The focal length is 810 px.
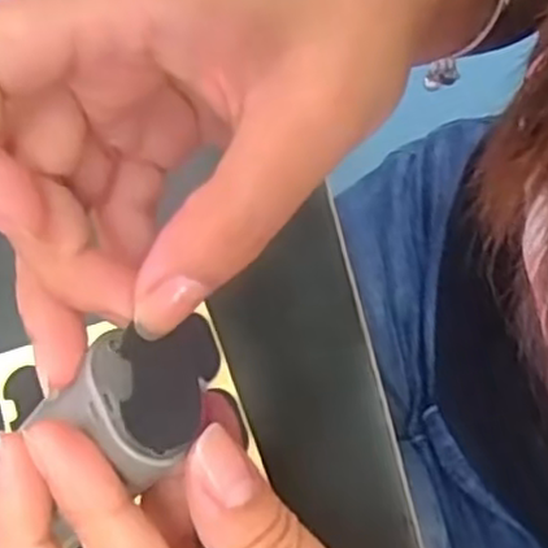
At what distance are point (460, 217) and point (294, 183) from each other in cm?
27.9

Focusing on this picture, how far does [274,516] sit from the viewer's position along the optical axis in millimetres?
178

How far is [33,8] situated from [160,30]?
25mm

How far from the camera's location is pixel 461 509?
16.32 inches

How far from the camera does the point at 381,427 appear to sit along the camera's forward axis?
32.9 centimetres

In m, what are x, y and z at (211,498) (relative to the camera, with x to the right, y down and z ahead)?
(-0.013, 0.046, 0.173)

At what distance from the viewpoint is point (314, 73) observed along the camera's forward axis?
16.4 centimetres

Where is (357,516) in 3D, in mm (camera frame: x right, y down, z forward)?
(32, 92, 324)

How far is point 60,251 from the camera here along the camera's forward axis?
0.171 m

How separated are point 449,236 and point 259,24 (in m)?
0.283

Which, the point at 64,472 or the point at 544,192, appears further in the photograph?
the point at 544,192

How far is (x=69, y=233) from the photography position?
173mm

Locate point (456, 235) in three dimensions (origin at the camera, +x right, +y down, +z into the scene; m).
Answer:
(0.094, -0.021, 0.428)

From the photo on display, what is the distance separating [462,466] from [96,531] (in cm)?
28.7

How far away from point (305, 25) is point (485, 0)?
0.459 ft

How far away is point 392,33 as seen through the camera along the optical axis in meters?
0.176

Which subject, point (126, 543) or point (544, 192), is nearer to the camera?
point (126, 543)

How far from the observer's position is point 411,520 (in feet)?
1.065

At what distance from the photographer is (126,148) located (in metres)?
0.195

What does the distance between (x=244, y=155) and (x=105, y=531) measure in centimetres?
8.1
